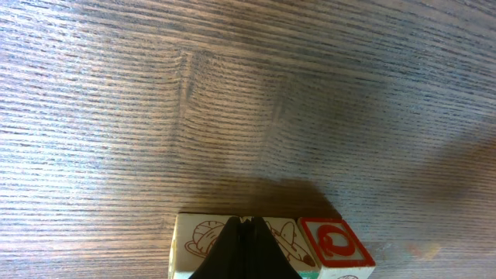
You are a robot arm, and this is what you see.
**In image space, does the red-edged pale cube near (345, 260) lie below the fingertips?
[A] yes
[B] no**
A

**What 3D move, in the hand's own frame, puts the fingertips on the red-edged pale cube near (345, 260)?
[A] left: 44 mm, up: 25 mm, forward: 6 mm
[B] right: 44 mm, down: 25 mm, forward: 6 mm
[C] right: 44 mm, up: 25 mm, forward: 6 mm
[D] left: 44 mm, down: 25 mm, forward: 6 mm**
B

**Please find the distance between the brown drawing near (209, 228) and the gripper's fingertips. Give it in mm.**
22 mm.

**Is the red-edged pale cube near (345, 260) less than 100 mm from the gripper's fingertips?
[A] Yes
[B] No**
A

